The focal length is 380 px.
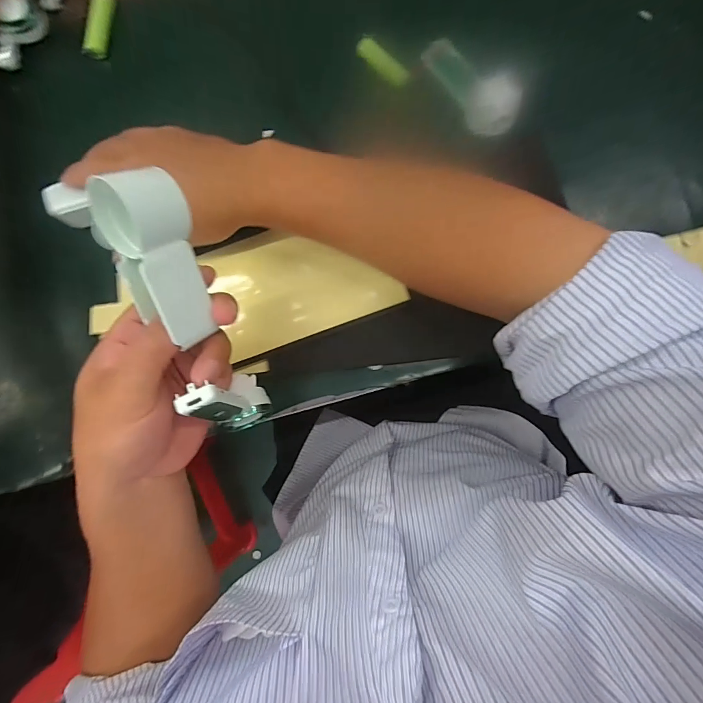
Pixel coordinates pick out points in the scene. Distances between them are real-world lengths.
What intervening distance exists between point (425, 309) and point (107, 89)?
1.246 feet

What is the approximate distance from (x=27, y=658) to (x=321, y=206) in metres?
0.704

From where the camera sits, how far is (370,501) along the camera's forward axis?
319 millimetres

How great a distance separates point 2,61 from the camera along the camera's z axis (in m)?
0.335

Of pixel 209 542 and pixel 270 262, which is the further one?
pixel 209 542

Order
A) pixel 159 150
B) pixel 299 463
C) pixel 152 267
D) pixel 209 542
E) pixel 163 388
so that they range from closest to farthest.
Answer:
pixel 152 267
pixel 163 388
pixel 159 150
pixel 299 463
pixel 209 542

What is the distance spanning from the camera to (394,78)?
32.8 centimetres

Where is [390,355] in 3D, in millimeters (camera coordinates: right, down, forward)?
(36, 4, 359)

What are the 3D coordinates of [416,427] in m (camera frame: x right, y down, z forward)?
(0.071, 0.084, 0.424)

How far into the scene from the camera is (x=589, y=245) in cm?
21.0

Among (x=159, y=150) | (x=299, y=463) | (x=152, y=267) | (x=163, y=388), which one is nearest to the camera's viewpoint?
(x=152, y=267)

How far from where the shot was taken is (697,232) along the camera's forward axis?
32.8cm

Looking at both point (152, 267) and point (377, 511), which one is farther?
point (377, 511)

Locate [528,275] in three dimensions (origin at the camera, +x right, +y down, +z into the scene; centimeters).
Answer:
(10.6, -4.6, 23.1)

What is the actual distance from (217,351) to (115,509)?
114 mm

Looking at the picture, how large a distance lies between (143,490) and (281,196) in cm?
21.1

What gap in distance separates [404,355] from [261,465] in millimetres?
810

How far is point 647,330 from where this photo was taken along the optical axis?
0.587 feet

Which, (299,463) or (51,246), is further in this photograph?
(299,463)

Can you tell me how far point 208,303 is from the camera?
22.4cm

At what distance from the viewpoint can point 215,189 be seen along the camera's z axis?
0.875ft

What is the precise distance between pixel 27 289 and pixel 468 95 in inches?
16.81

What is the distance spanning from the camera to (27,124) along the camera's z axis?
0.358m
